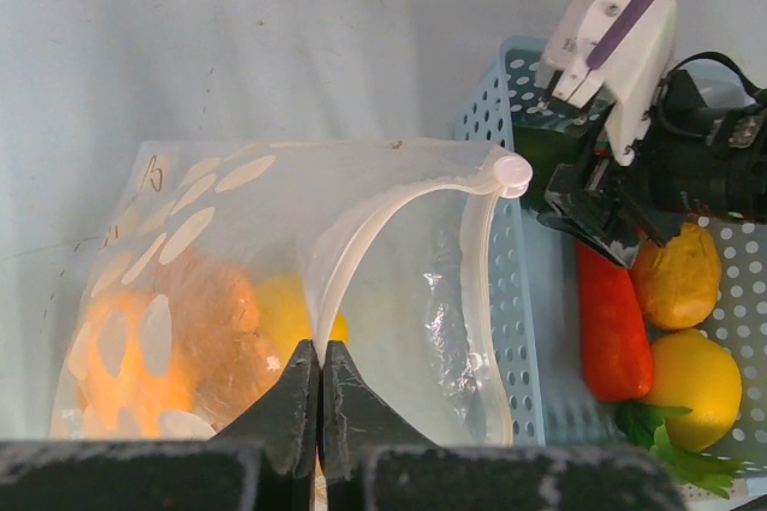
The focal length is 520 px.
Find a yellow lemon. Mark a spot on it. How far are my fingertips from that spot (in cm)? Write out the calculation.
Where the fingertips would meet: pixel (324, 355), depth ≈ 14.9 cm
Yellow lemon: pixel (695, 381), depth ≈ 35.3 cm
Ahead = object depth - fingertip depth = 35.3 - 14.9 = 20.4 cm
Right of the fingertips ≈ 25.4 cm
Down from the fingertips ≈ 4.5 cm
Straight-line distance = √(ahead² + right² + down²) = √(20.4² + 25.4² + 4.5²) = 32.9 cm
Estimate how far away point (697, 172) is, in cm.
25.8
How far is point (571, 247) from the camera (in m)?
0.412
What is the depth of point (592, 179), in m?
0.279
